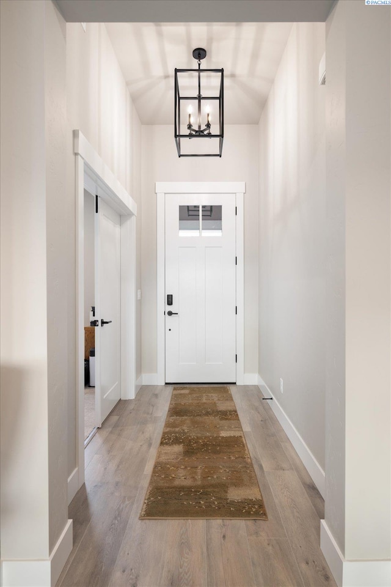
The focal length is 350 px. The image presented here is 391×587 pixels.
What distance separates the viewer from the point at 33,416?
53.7 inches

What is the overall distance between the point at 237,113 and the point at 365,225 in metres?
3.16

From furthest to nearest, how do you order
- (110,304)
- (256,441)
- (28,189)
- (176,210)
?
(176,210) > (110,304) > (256,441) > (28,189)

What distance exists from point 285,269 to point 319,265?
84 cm

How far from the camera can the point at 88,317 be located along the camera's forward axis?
5.15 metres

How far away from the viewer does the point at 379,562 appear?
1.35 m

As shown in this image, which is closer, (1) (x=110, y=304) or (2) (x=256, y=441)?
(2) (x=256, y=441)

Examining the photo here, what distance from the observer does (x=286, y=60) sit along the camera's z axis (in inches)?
113

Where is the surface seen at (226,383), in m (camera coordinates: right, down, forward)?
(0.37, 1.09, 4.30)

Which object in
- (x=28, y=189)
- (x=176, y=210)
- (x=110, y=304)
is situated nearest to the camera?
(x=28, y=189)

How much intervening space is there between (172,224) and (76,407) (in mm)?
2694

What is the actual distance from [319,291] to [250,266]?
7.08 feet

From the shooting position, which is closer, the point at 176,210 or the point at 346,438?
the point at 346,438

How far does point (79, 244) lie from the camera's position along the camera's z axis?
7.01 feet

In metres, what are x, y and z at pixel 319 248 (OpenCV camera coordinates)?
(0.75, -0.27, 2.13)

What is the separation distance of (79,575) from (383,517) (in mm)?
1223

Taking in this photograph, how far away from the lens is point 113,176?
2836 mm

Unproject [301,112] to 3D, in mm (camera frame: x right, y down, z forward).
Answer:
(749, -1280, 2502)

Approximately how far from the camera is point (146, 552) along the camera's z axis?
155 cm

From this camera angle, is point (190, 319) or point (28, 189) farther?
point (190, 319)

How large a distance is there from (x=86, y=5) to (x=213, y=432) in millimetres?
2732

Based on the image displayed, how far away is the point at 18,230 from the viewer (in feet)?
4.46

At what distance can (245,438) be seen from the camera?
8.95 feet
